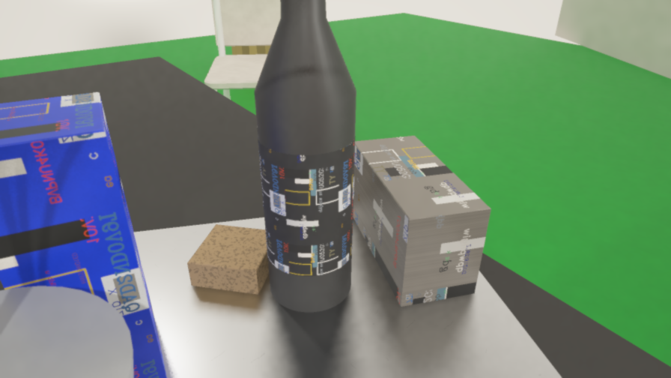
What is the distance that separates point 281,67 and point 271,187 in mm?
92

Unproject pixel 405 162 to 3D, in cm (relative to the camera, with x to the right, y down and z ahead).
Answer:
(6.9, -2.6, 45.6)

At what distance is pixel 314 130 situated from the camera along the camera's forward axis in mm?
323

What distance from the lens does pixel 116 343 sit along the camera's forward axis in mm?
215

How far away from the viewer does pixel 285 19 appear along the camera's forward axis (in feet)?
1.025

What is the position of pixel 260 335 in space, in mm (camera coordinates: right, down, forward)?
(-61, 120, 381)

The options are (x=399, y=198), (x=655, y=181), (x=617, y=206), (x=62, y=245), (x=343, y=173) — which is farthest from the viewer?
(x=655, y=181)

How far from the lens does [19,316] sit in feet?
0.753

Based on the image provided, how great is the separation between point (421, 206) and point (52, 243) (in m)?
0.260

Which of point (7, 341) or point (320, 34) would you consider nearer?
point (7, 341)

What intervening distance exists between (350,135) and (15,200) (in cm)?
21.1

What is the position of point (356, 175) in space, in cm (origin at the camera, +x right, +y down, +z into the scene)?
(2.3, -1.4, 50.1)

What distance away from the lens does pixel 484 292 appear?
1.401ft

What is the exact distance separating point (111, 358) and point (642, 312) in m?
1.488

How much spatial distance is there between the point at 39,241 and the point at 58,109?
0.077 metres

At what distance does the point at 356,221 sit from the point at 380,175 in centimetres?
10.9

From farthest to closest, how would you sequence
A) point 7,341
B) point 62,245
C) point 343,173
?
1. point 343,173
2. point 62,245
3. point 7,341

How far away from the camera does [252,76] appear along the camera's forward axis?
1731 mm

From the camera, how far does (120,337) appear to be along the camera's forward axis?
0.218 m

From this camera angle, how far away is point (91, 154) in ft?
0.810

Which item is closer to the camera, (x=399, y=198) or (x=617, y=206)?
(x=399, y=198)

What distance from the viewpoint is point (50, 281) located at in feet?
0.877
